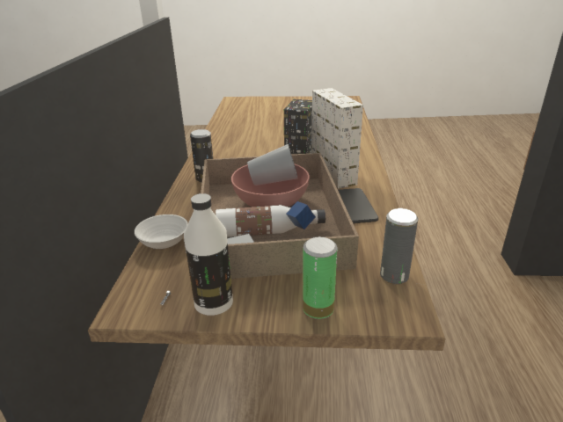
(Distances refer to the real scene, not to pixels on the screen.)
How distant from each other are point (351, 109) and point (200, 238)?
0.549 metres

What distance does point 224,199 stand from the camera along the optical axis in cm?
110.8

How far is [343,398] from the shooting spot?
1575 mm

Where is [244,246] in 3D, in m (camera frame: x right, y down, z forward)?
(-0.066, 0.064, 0.808)

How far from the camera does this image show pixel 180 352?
69.69 inches

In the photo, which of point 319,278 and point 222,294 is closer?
point 319,278

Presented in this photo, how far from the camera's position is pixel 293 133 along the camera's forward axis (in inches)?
47.86

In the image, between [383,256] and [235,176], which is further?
[235,176]

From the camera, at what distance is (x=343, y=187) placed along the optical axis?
115.6 centimetres

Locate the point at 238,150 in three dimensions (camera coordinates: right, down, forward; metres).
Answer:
(-0.132, -0.187, 1.385)

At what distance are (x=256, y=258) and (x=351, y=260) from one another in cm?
18.1

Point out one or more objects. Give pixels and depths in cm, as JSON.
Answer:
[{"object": "bottle", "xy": [260, 220], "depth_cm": 92.8}, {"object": "box", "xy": [298, 126], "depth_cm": 120.1}, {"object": "can", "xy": [319, 277], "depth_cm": 69.5}]

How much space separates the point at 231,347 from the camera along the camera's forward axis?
5.868 ft

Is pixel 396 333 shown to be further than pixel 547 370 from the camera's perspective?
No

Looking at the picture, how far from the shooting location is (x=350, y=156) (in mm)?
1118

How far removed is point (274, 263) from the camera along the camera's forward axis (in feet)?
2.735

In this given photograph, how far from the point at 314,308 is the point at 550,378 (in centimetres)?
137.2

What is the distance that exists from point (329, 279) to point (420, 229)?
6.378 feet
